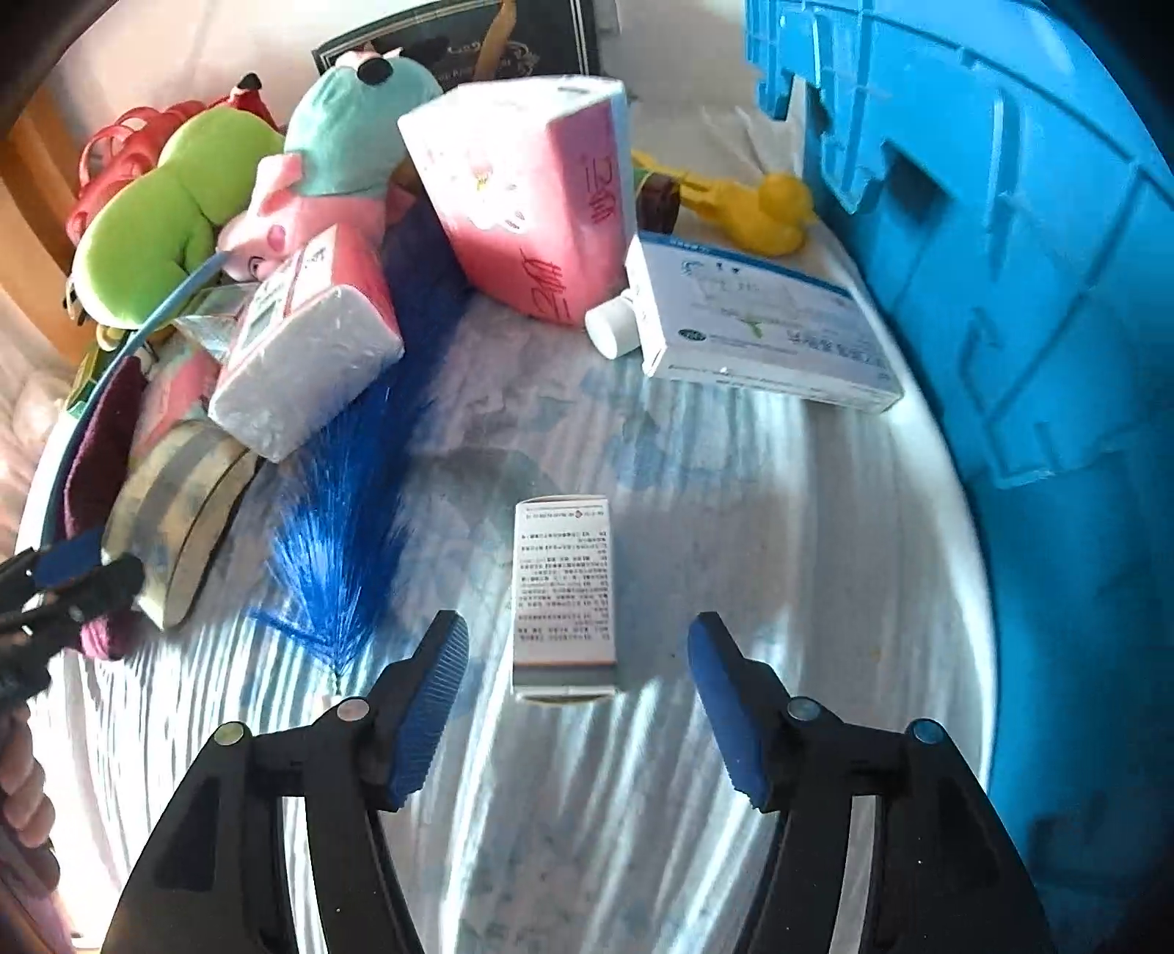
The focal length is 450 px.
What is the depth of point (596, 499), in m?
0.137
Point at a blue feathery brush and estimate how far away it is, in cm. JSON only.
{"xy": [345, 529], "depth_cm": 14.6}
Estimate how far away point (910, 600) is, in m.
0.136
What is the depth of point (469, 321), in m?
0.216
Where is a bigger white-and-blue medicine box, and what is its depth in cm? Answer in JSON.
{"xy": [764, 331], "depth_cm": 15.0}
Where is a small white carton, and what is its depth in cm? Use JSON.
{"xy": [563, 599], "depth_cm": 12.4}
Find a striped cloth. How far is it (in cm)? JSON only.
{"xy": [514, 845], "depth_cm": 11.9}
